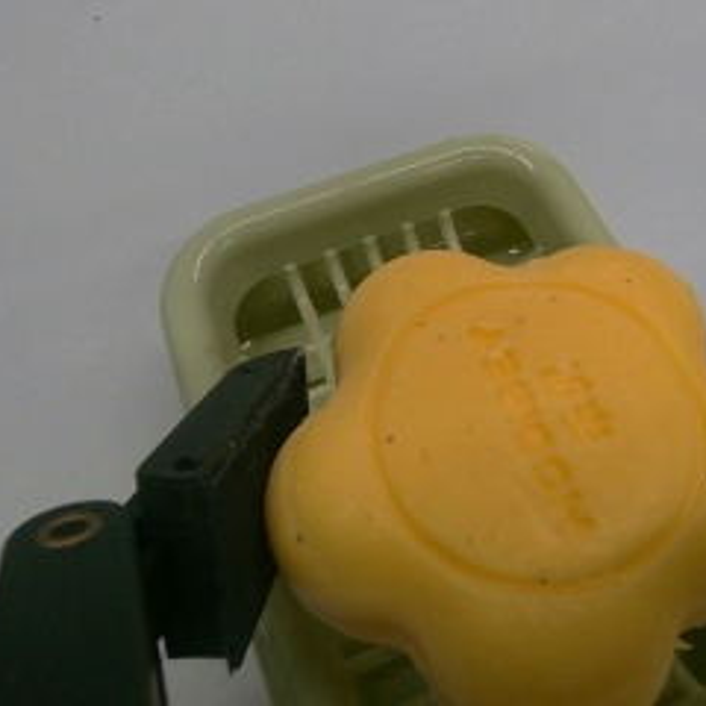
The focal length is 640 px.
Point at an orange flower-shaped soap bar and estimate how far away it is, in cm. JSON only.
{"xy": [539, 507], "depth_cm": 6.3}
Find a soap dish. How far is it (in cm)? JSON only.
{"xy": [478, 195], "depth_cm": 13.8}
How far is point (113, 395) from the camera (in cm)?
14.3
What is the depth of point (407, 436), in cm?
6.7
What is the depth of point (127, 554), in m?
0.061
